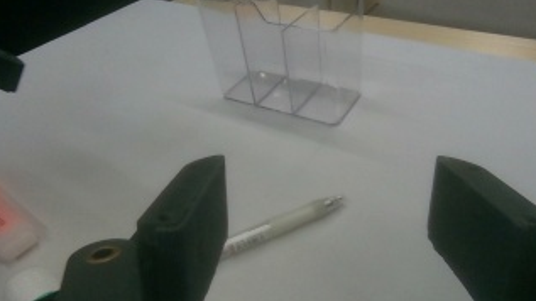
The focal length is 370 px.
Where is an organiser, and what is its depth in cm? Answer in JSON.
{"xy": [306, 43], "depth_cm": 27.4}
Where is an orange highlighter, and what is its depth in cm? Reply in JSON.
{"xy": [5, 232], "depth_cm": 24.6}
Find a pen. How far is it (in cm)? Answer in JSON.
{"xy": [281, 224], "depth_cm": 24.0}
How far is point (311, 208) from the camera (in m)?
0.25
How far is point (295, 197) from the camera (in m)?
0.26
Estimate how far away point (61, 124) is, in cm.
36.0
